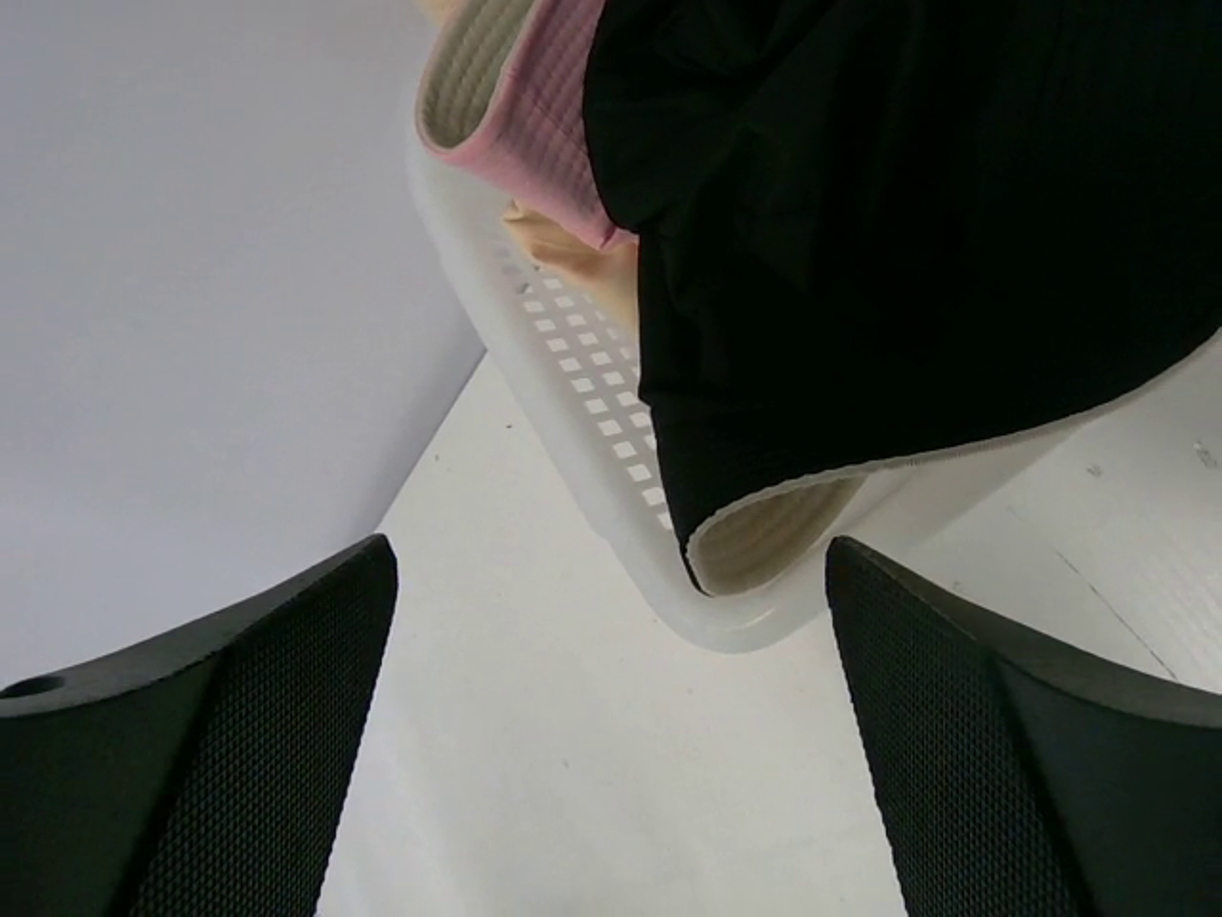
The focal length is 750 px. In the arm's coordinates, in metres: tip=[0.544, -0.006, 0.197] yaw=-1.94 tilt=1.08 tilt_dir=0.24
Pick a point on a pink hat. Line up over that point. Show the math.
Pink hat: pixel (499, 104)
Spot straight below the gripper: (906, 497)
Offset right in the image ~ -0.089 m
Offset up in the image ~ 0.119 m
Image right, in the arm's axes = (cos(yaw), sin(yaw)) = (cos(-1.94), sin(-1.94)) = (-0.361, -0.933)
Image up, in the arm's axes = (-sin(yaw), cos(yaw)) = (0.933, -0.361)
Move = offset right * image right + offset up * image up = -0.089 * (-0.361, -0.933) + 0.119 * (0.933, -0.361) = (0.143, 0.040) m
Target = tip + move = (0.544, -0.006) + (0.143, 0.040) = (0.687, 0.034) m
Distance to move = sqrt(0.143**2 + 0.040**2) = 0.148 m
Lined up before moving (within 0.02 m)? 0.148 >= 0.02, so no
